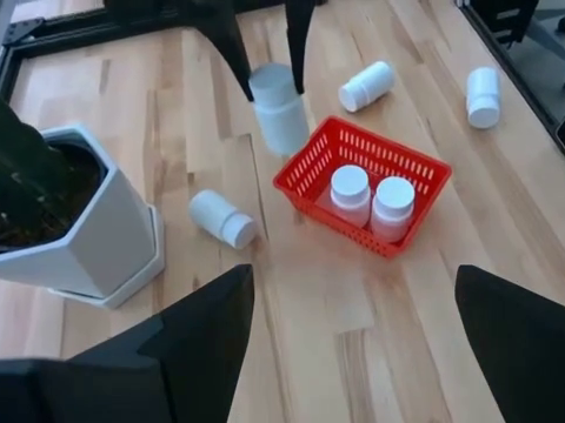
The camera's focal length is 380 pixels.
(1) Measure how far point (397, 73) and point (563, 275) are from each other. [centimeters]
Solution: Around 33.9 centimeters
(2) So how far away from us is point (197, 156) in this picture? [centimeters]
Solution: Around 51.0 centimeters
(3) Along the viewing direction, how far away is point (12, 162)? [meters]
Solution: Around 0.288 meters
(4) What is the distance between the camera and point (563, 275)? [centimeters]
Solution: Around 34.9 centimeters
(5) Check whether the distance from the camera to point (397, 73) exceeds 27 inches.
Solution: No
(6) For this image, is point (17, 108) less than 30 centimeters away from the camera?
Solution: No
